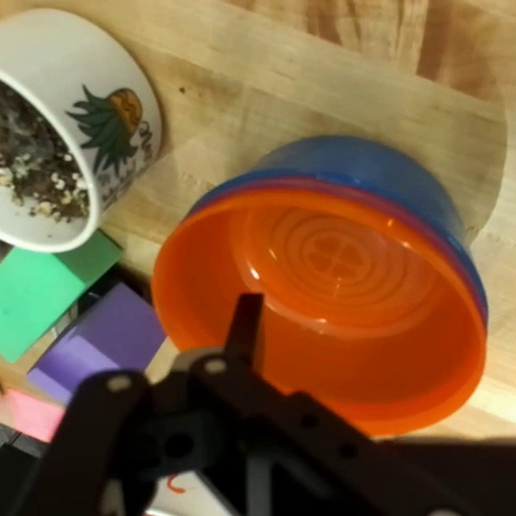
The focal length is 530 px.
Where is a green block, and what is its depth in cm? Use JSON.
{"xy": [37, 282], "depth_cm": 25.9}
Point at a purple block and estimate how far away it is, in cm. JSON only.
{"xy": [114, 339], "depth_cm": 26.3}
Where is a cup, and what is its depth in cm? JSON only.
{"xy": [44, 51], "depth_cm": 18.2}
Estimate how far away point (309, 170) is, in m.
0.16
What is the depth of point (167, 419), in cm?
10.8
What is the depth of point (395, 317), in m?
0.22
